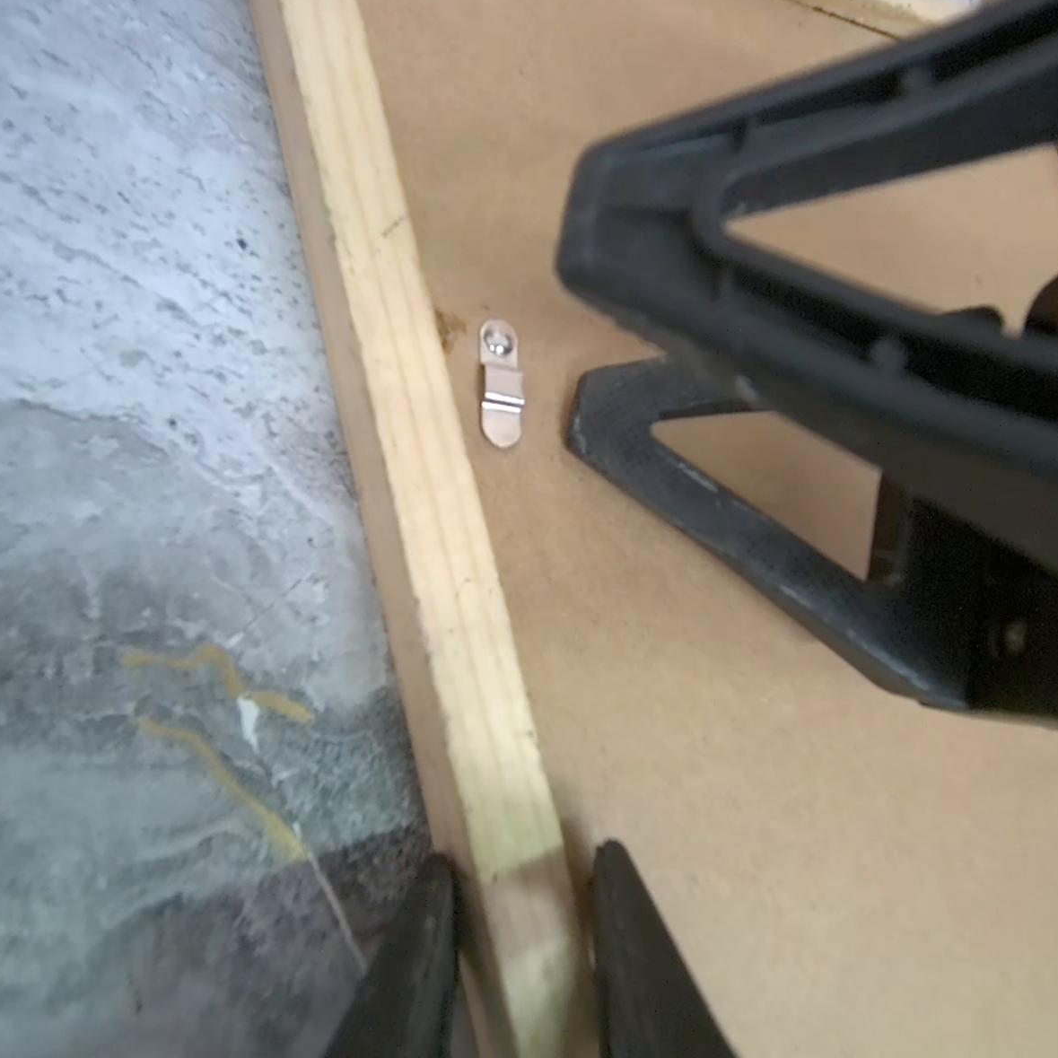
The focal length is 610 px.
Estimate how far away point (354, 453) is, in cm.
10.5
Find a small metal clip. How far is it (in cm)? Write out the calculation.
Position in the image: (501, 383)
Edge pixels: (500, 319), (503, 448)
Apparent size = √((503 − 500)² + (448 − 319)²) = 129 px
True size ≈ 2.5 cm
Depth = focal length × true size / apparent size = 610 × 2.5 / 129 = 11.8 cm
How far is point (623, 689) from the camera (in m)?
0.112
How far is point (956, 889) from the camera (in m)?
0.134
